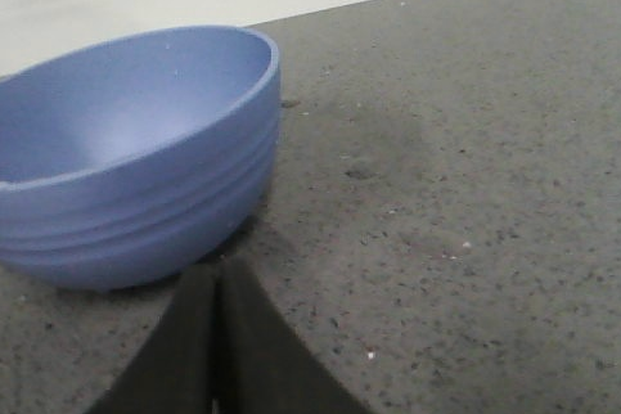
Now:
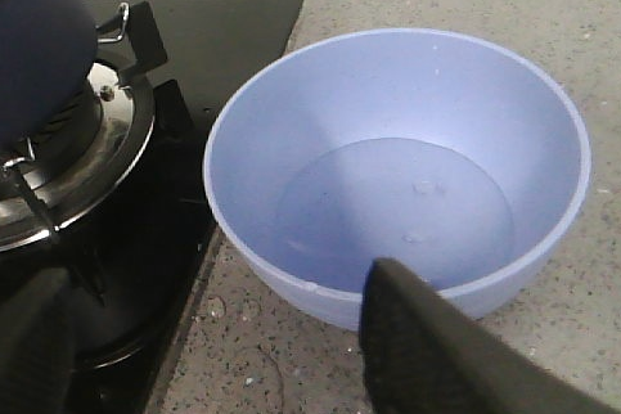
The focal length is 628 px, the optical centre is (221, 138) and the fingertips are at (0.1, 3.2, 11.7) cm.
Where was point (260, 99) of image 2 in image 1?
out of view
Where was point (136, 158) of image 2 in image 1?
out of view
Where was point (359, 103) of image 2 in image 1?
[109, 116]
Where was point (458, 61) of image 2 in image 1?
[191, 53]
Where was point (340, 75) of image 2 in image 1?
[83, 88]
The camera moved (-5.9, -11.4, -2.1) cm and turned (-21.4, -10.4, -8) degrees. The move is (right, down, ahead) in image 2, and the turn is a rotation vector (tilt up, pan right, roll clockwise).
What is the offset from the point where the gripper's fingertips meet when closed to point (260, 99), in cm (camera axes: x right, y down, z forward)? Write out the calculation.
In image 1: out of view, so can't triangulate
Depth ≈ 30.2 cm
Right of the camera = (x − centre x) × depth / focal length = (260 − 221) × 30.2 / 628 = 1.9 cm
Down from the camera = (y − centre y) × depth / focal length = (99 − 138) × 30.2 / 628 = -1.9 cm
From the fingertips = (right, down, depth) − fingertips = (1.9, -1.9, 30.2) − (0.1, 3.2, 11.7) = (1.8, -5.1, 18.5) cm
If I closed now, would that point be between the fingertips? no
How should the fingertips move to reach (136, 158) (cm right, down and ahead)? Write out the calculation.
In image 1: out of view, so can't triangulate
Depth ≈ 37.3 cm
Right of the camera = (x − centre x) × depth / focal length = (136 − 221) × 37.3 / 628 = -5.0 cm
Down from the camera = (y − centre y) × depth / focal length = (158 − 138) × 37.3 / 628 = 1.2 cm
From the fingertips = (right, down, depth) − fingertips = (-5.0, 1.2, 37.3) − (0.1, 3.2, 11.7) = (-5.1, -2.0, 25.6) cm
If I closed now, would that point be between the fingertips? no
